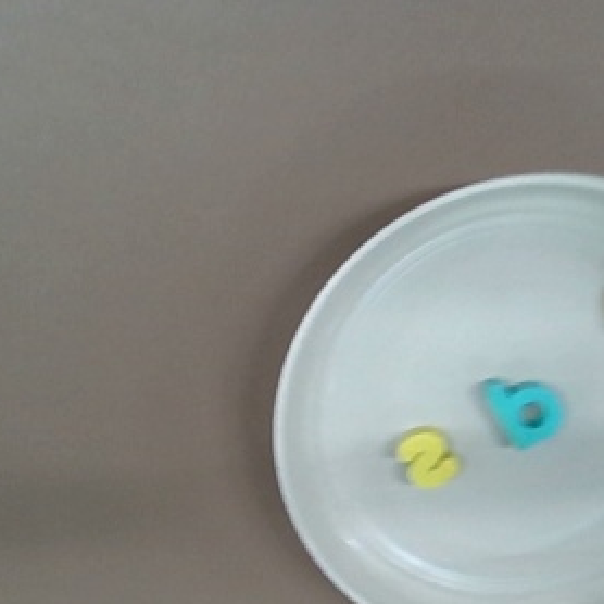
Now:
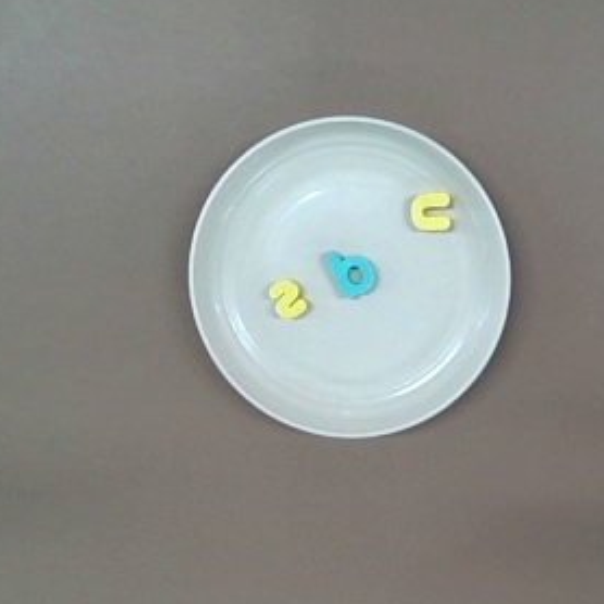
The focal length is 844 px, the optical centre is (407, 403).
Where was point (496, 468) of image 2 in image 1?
out of view
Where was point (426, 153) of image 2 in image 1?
out of view
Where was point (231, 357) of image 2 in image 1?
[344, 553]
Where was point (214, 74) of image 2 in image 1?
[282, 113]
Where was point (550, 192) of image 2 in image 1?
out of view
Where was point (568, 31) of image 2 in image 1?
out of view
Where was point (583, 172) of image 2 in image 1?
out of view
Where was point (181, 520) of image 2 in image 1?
out of view
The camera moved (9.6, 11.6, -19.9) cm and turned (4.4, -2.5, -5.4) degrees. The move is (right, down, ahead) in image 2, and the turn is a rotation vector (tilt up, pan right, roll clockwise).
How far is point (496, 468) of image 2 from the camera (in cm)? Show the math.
Same point in image 1: out of view, so can't triangulate
Depth ≈ 57.6 cm
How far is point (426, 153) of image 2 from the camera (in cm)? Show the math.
Same point in image 1: out of view, so can't triangulate
Depth ≈ 50.4 cm
